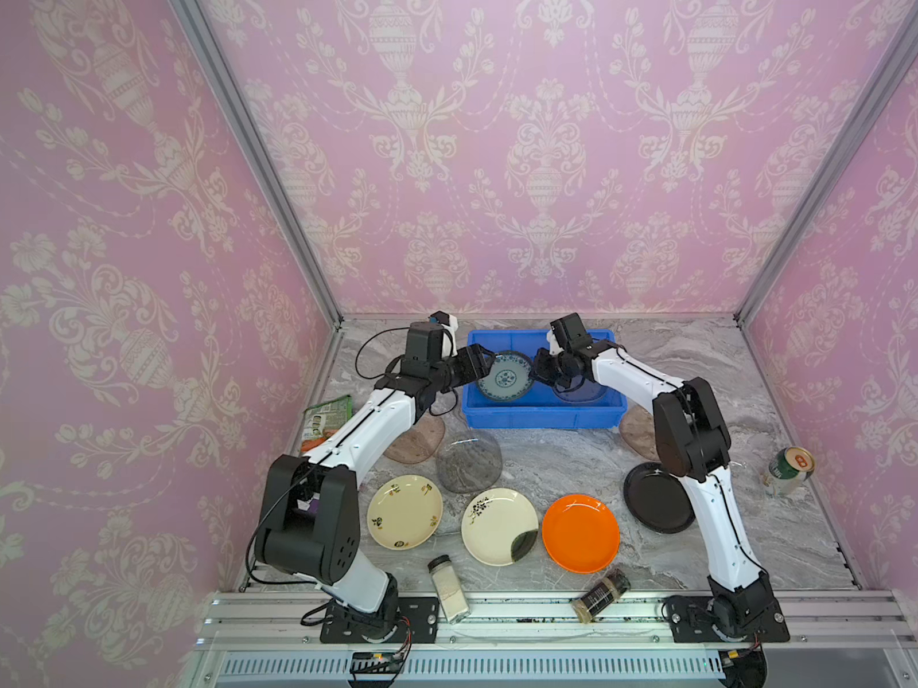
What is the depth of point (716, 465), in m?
0.641
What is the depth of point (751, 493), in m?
0.904
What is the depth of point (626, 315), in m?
1.269
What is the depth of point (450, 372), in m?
0.767
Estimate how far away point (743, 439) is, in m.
0.985
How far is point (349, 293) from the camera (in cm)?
121.4
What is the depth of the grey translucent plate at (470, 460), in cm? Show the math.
Edge pixels: (436, 460), (503, 460)
True span ~ 14.8 cm
Span in the image = 503 - 436 = 67 px
Focal length ~ 430 px
Distance from the camera = focal length * true span / span in the image = 430 * 14.8 / 67 = 95.0 cm
